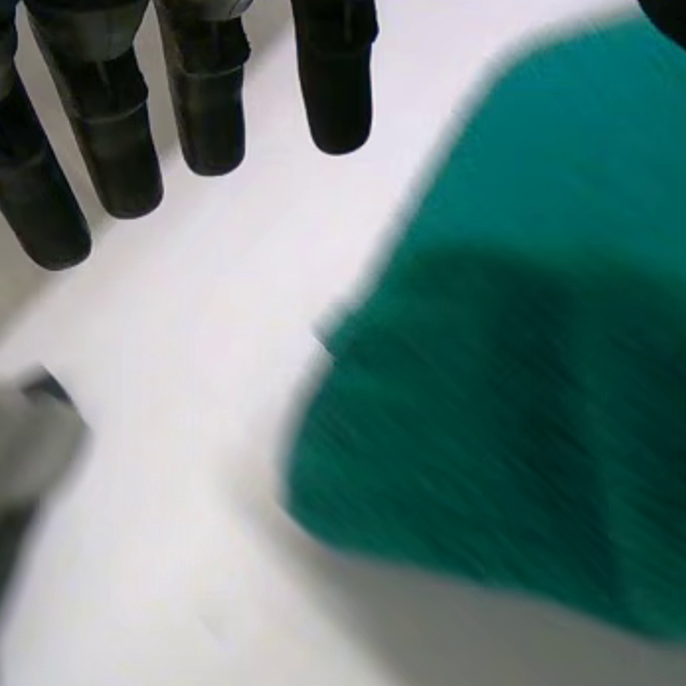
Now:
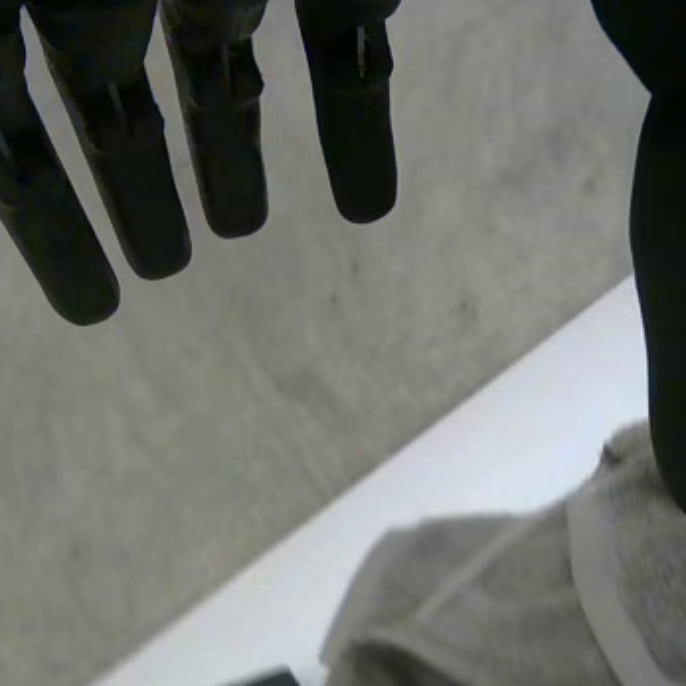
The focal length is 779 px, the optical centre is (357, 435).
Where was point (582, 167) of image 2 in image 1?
out of view
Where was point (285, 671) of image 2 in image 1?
[43, 371]
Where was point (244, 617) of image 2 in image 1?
[31, 340]
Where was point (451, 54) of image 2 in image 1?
out of view
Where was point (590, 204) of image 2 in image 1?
out of view
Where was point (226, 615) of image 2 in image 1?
[18, 342]
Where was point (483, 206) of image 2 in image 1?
out of view
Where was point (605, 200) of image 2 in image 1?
out of view
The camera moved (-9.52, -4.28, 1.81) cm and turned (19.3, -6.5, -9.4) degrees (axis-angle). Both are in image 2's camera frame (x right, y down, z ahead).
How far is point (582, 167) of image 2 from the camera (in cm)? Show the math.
Same point in image 1: out of view, so can't triangulate
Depth by eye ≈ 80.3 cm
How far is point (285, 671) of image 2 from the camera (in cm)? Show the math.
Same point in image 1: (43, 371)
Lens distortion: small
Corrected for the turn = (43, 371) rotated by (-19.3, 6.5, 9.4) degrees = (130, 591)
Parallax in x = 130 − 285 = -155 px
Pixels from centre = 130 − 357 = -227 px
Depth = (focal length × move right − pixels from centre × move ahead) / parallax = (779 × (-9.52) − (-227) × 1.81) / (-155) = (-7416.08 − (-410.87)) / (-155) = -7005.21 / (-155) = 45.2 cm
